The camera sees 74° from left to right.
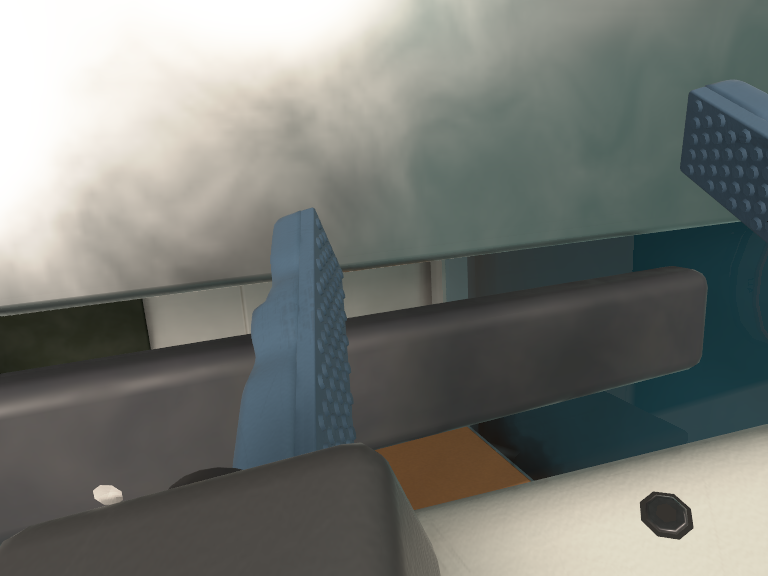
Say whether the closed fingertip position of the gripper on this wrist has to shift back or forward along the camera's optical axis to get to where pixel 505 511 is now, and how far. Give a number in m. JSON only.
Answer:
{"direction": "back", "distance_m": 0.085}

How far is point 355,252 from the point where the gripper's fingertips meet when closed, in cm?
8.9

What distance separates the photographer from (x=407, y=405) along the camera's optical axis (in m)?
0.225

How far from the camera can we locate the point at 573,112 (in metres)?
0.252

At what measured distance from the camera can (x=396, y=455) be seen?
1110 mm

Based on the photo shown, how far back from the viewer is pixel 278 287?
4.21 inches

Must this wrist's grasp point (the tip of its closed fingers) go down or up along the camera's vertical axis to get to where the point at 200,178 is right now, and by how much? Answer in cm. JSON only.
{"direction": "up", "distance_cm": 2.9}

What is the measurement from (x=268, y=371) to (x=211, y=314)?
109.6 cm

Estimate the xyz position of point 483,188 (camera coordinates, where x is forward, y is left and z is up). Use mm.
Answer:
(241, -47, 47)

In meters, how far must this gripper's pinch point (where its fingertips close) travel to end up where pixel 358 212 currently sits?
0.088

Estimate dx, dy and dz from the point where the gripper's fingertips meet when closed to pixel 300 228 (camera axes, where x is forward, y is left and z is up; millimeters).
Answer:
(-14, 6, 1)

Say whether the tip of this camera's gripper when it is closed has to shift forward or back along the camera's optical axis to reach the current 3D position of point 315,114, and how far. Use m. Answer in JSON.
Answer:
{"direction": "forward", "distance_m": 0.071}

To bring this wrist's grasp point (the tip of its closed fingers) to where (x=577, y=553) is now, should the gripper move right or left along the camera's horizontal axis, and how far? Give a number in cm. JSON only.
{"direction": "right", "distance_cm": 3.2}

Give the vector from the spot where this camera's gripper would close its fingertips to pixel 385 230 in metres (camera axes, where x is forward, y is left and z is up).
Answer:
(0.092, -0.015, 0.012)

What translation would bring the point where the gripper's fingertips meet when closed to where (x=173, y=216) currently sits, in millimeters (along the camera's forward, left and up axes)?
(59, 67, 14)

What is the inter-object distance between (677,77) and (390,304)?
1025 millimetres

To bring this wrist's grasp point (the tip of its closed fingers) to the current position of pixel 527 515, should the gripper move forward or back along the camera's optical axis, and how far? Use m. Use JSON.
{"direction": "back", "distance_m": 0.086}

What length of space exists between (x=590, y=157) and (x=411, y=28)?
113 millimetres

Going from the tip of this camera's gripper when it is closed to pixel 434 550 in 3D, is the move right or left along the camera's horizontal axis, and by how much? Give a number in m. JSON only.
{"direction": "right", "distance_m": 0.019}

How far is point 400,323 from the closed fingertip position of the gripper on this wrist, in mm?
93
